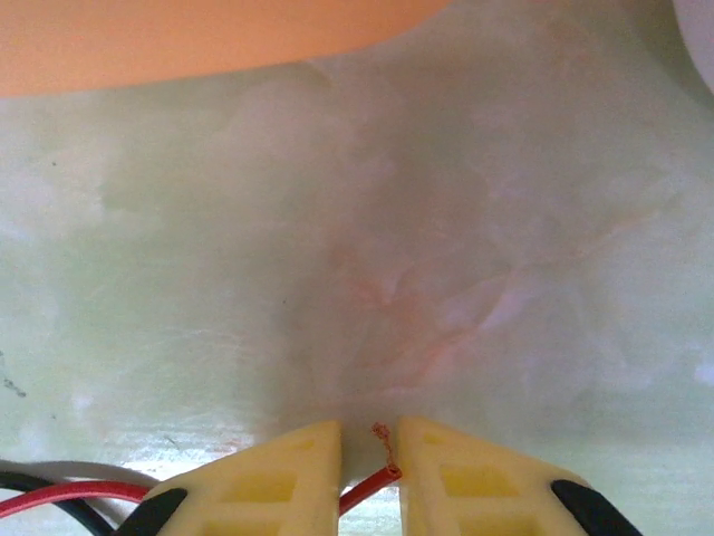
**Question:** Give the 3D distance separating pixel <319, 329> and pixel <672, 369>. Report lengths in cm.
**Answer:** 7.6 centimetres

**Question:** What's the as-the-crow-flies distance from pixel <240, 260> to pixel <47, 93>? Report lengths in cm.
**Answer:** 4.9 centimetres

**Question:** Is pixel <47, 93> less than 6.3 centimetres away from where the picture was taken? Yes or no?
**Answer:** no

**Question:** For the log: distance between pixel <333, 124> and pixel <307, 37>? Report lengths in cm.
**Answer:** 1.6 centimetres

